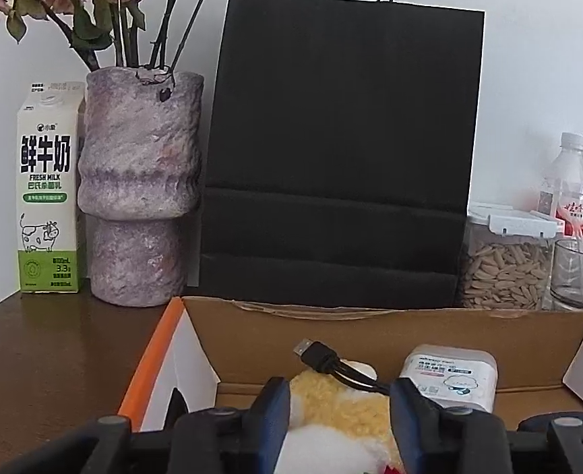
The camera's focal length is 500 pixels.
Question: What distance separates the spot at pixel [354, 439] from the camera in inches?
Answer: 8.5 inches

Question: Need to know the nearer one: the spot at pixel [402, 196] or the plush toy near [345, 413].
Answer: The plush toy near [345, 413]

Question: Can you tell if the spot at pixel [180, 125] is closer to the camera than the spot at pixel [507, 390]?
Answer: No

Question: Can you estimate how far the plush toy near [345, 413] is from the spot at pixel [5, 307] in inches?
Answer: 16.2 inches

